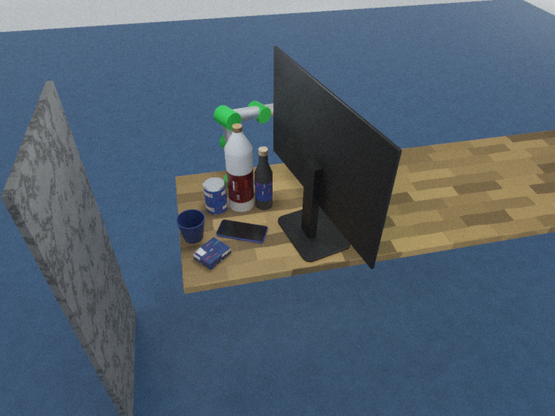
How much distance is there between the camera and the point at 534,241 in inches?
98.37

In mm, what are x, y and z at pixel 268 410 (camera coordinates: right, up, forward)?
(-35, -825, 1773)

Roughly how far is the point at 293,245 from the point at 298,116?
40.0 centimetres

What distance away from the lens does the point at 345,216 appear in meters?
1.169

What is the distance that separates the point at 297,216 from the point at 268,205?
4.36 inches

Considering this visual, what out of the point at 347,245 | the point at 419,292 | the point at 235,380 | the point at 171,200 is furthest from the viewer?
the point at 171,200

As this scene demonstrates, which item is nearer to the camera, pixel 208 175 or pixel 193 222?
pixel 193 222

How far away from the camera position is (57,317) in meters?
2.092

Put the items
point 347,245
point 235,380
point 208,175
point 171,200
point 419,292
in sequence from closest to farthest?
1. point 347,245
2. point 208,175
3. point 235,380
4. point 419,292
5. point 171,200

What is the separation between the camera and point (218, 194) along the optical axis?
1.415 metres

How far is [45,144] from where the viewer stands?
117.2cm

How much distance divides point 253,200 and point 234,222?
11.2 cm

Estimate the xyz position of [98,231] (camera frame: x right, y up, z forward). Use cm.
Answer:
(-66.3, -8.6, 160.8)

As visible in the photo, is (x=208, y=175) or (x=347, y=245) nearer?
(x=347, y=245)

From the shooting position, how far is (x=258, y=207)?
58.87 inches

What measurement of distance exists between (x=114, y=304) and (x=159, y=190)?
1.228 m

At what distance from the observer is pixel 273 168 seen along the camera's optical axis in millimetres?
1673

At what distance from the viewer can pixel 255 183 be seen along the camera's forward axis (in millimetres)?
1435

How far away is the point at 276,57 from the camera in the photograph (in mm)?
1280

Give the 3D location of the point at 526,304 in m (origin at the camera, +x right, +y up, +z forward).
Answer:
(1.242, -0.483, 2.171)

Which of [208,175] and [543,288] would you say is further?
[543,288]

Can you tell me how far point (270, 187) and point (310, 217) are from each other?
0.652ft

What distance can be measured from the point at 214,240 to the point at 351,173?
0.504 metres
